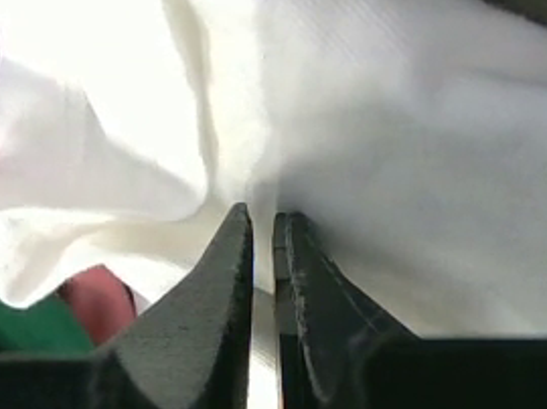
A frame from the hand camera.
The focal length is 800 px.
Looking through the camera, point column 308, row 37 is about 10 cm away.
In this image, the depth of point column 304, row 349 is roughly 8 cm.
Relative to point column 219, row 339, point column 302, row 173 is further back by 4 cm.
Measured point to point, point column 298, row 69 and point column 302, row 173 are 2 cm apart.
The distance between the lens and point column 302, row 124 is 11 cm.
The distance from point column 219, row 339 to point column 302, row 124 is 4 cm.
